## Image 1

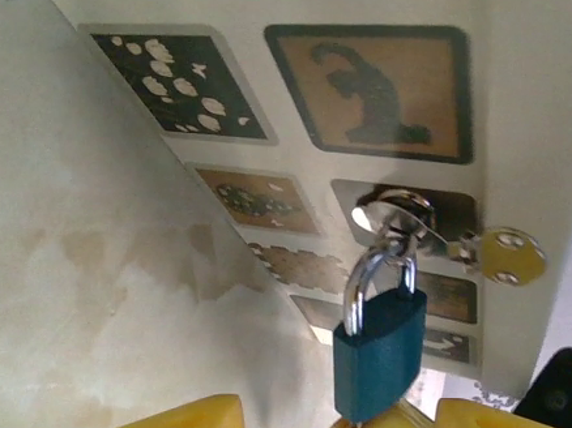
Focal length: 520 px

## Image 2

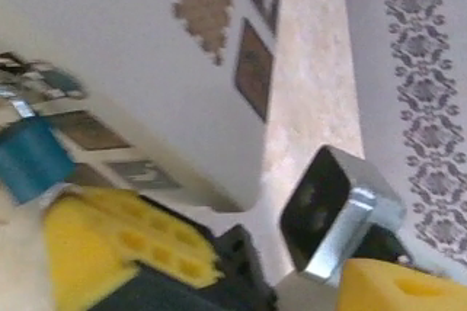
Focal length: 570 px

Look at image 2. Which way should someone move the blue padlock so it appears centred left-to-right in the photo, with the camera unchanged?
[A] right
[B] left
[A]

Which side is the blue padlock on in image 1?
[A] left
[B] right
[B]

